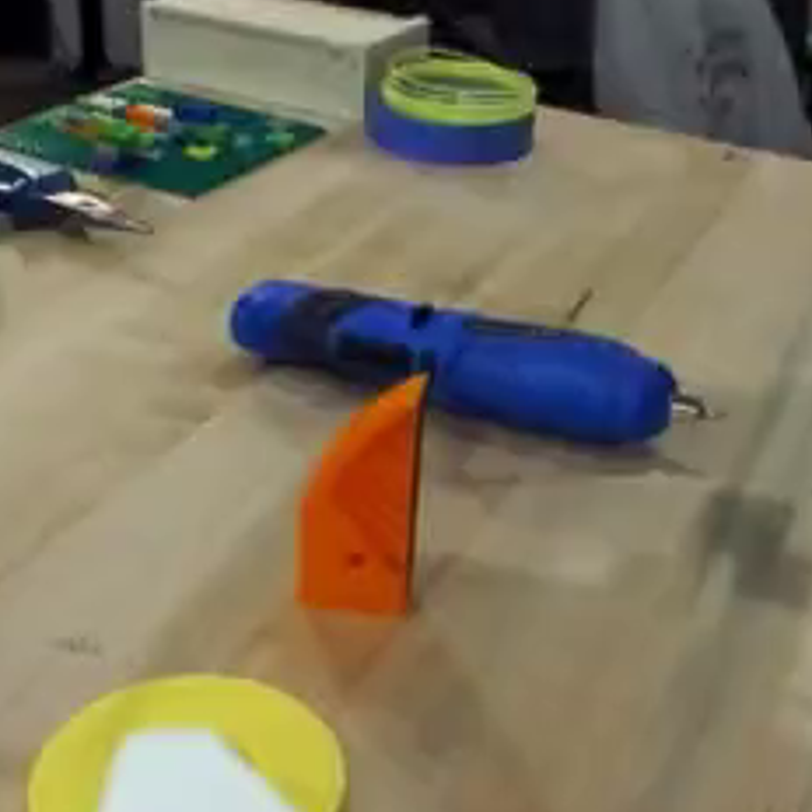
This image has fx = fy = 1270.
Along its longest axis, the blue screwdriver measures 224 millimeters.
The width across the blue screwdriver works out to 43 millimeters.
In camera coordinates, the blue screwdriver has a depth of 545 millimeters.
